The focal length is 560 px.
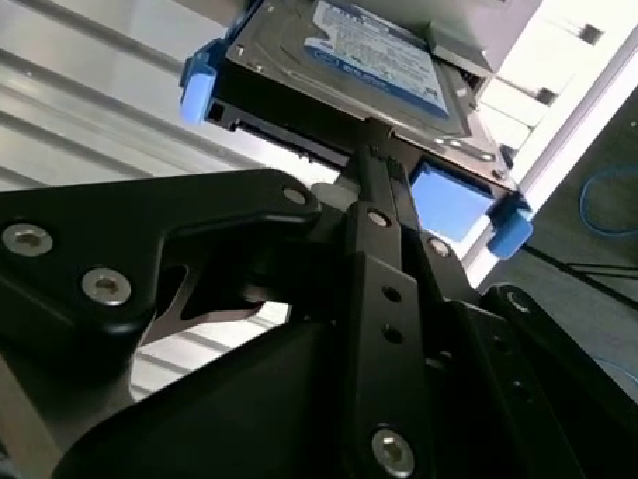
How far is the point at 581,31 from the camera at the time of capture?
29.5 centimetres

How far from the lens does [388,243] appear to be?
114 mm

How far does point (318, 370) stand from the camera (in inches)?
3.24

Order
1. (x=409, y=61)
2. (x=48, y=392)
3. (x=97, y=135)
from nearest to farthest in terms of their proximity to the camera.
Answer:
(x=48, y=392) < (x=409, y=61) < (x=97, y=135)

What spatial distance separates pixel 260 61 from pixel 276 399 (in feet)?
0.39

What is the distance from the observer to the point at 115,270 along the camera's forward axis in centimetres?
7.8

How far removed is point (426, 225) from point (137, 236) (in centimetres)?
11.7

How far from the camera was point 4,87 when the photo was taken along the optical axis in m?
0.33

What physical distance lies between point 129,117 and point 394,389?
308 mm

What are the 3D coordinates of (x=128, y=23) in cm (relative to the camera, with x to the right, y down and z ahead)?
(-10.6, -12.1, 30.7)

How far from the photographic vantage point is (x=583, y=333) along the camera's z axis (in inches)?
58.32

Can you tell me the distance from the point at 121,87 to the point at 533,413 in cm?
31.1

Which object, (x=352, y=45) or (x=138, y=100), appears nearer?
(x=352, y=45)

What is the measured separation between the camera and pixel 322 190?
0.14m

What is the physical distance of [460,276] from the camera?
12.0 cm

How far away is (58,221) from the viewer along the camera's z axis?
81mm

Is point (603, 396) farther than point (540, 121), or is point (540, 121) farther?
point (540, 121)

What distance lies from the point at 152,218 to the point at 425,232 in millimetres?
65

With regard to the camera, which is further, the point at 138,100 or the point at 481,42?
the point at 138,100

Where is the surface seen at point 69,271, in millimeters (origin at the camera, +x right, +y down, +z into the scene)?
(-33, 4, 75)

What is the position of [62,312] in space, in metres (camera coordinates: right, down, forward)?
(-0.032, 0.009, 0.069)

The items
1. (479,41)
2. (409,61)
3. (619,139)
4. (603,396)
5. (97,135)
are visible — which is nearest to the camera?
(603,396)

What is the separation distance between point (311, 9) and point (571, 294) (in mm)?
1366
